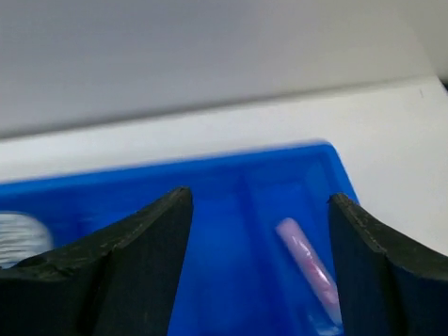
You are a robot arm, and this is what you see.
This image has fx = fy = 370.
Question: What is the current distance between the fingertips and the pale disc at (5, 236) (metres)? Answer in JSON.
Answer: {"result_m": 0.226}

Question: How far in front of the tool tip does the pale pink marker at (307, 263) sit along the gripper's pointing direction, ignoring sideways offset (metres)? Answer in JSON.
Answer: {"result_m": 0.078}

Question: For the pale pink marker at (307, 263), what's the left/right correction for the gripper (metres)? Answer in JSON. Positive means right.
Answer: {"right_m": 0.041}

